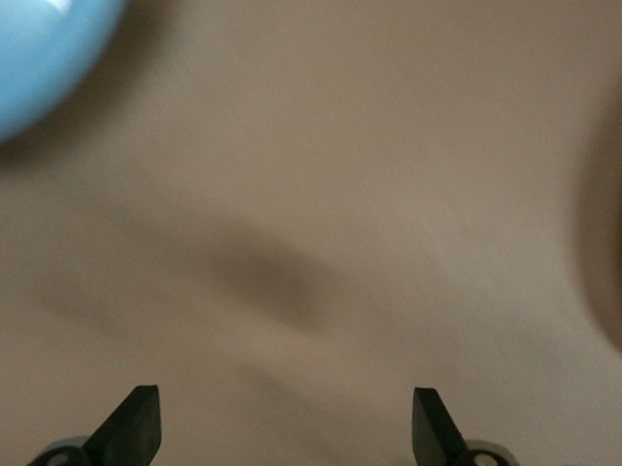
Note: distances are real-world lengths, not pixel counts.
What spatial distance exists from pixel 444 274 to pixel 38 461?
16.8 cm

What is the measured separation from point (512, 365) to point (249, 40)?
194mm

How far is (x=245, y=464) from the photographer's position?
0.718 ft

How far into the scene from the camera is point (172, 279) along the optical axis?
20.3 cm

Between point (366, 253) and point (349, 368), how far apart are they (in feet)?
0.19

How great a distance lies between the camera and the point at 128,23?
185 mm

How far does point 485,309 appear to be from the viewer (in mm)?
213

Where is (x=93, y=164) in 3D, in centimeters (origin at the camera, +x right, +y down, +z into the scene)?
(-9.3, -2.9, 19.3)

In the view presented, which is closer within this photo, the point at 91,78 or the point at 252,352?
the point at 91,78

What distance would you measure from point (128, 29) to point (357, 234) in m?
0.13

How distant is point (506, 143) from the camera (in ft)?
0.66

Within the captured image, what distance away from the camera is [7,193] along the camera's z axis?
19.3 centimetres

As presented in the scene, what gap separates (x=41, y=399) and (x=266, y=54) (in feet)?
0.62

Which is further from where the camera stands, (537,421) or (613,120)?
(537,421)

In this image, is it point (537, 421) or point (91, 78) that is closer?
point (91, 78)

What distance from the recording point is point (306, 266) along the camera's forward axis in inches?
8.08

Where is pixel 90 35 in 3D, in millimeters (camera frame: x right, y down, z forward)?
(-80, -72, 165)

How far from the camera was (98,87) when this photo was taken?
188 millimetres

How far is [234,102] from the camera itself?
0.632ft

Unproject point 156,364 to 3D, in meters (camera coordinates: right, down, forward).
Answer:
(-0.072, 0.061, 0.209)

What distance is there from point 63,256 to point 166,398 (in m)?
0.08
